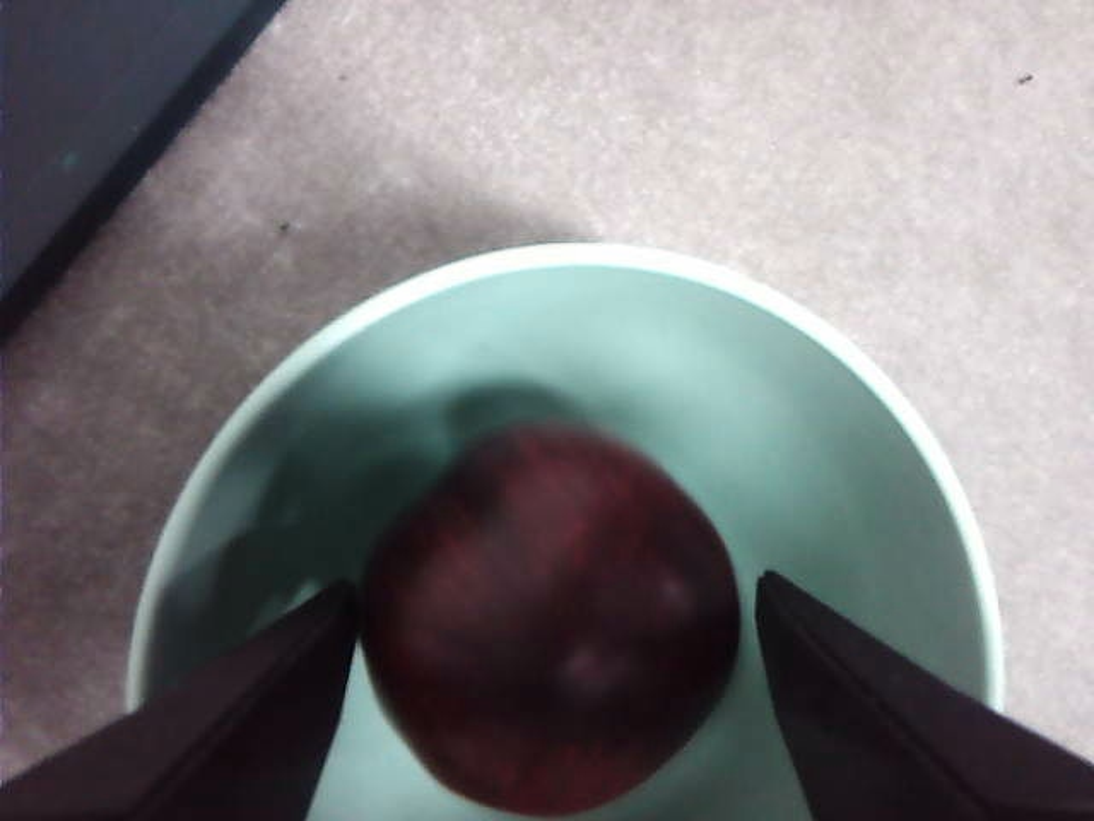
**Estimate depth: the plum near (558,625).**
9.8 cm

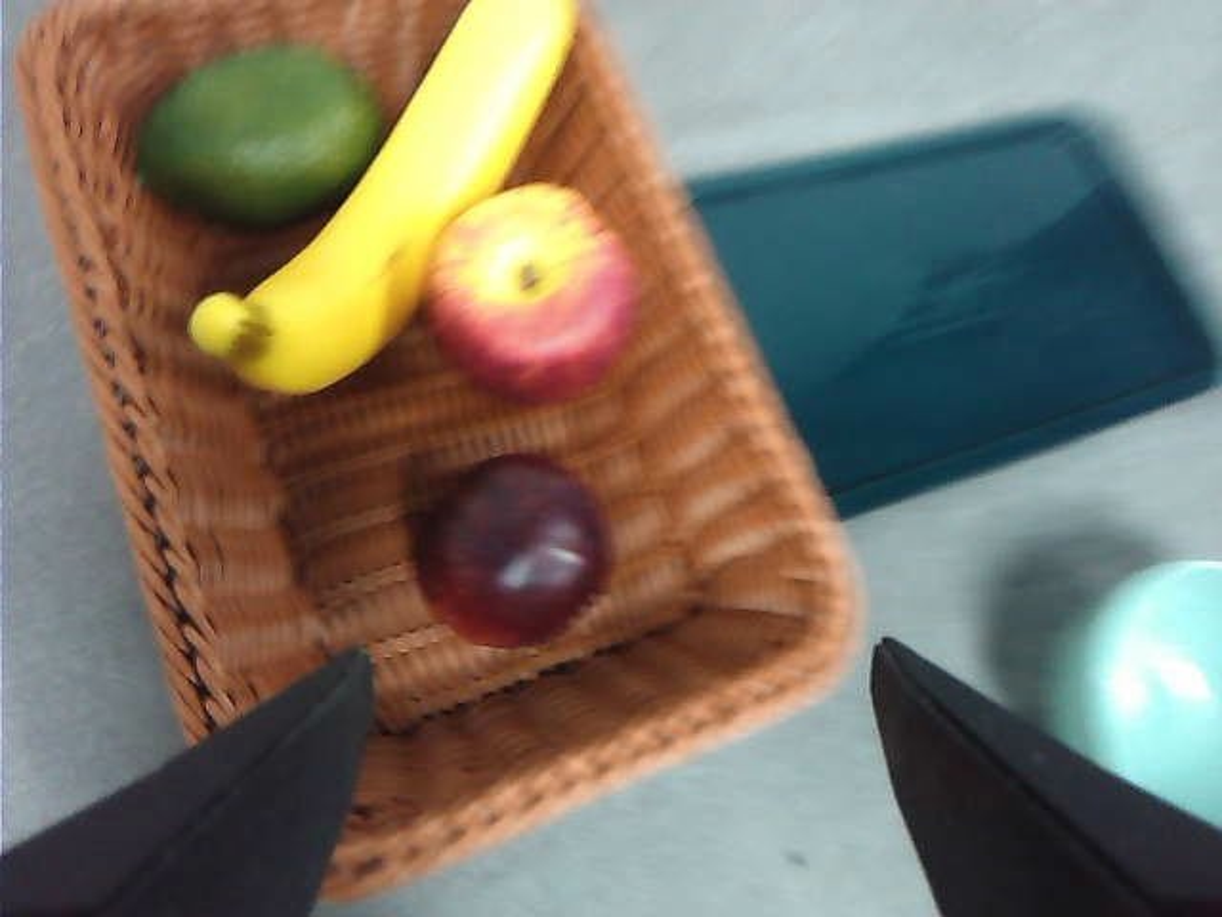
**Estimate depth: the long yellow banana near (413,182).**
29.6 cm

